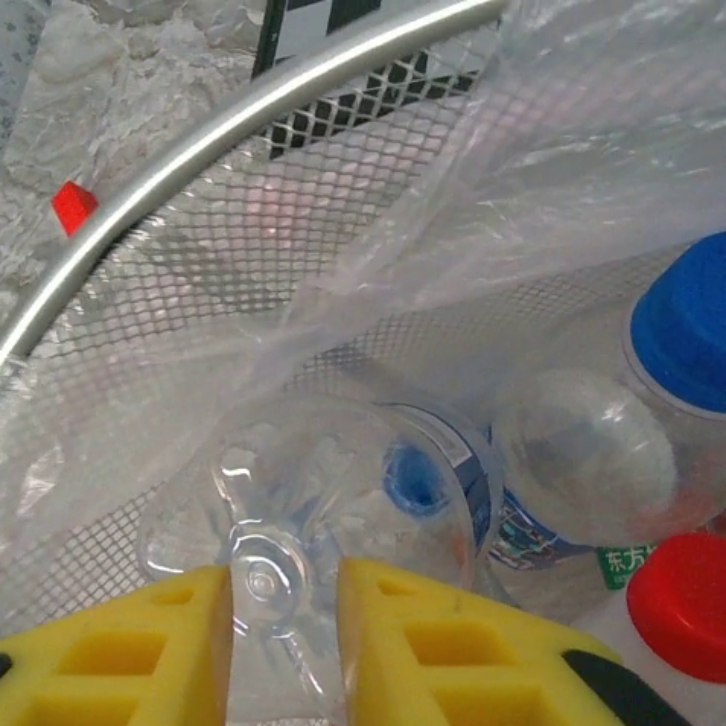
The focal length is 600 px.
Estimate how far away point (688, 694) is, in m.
0.144
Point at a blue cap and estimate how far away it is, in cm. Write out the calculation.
Location: (699, 318)
Opposite edges: (697, 244), (697, 407)
Span in pixels = 407 - 244 = 163 px
True span: about 3.1 cm
Depth = focal length * true span / span in pixels = 600 * 3.1 / 163 = 11.4 cm
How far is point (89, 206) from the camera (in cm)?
54.2
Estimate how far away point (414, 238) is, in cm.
12.0
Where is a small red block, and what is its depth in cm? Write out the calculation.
Location: (73, 204)
Opposite edges: (59, 218), (87, 190)
Span in pixels = sqrt((87 - 59)^2 + (218 - 190)^2) = 40 px
True span: about 3.7 cm
Depth = focal length * true span / span in pixels = 600 * 3.7 / 40 = 55.5 cm
